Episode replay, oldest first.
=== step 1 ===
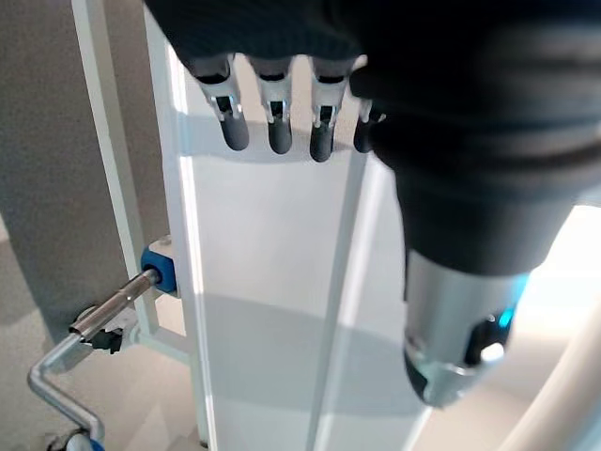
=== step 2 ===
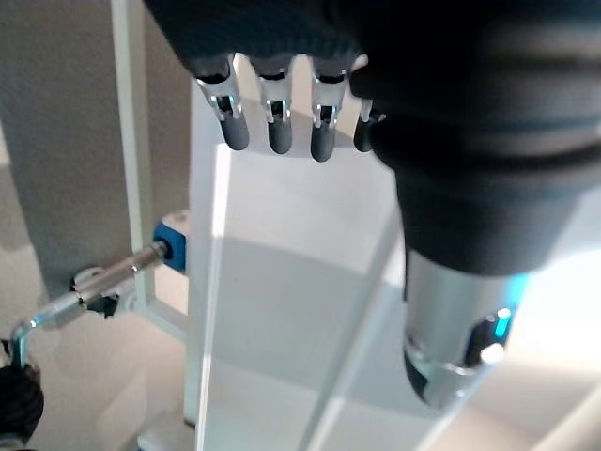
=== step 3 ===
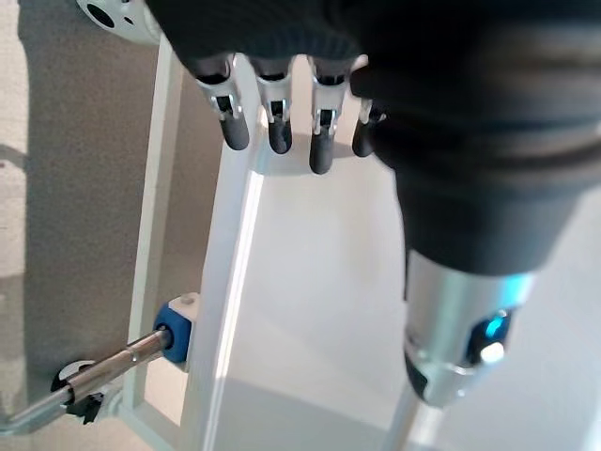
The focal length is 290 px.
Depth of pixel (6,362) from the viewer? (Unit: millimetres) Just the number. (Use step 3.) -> 380
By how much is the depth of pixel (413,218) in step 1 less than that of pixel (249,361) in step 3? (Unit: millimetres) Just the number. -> 145
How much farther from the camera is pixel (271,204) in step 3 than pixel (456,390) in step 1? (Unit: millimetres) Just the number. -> 109
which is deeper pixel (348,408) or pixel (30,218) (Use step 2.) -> pixel (30,218)
